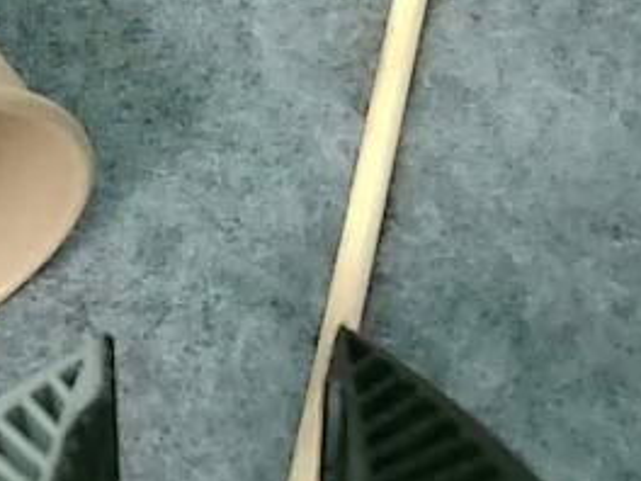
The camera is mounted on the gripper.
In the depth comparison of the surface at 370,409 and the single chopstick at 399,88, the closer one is the surface at 370,409.
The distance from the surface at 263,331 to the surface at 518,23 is 0.057 m.
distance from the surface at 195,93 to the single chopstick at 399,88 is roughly 0.029 m
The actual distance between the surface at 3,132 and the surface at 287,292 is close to 0.045 m.
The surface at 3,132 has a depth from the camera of 0.143 m.
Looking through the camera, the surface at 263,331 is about 0.156 m away.
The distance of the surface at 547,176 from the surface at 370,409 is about 0.057 m.
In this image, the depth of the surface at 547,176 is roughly 0.158 m.
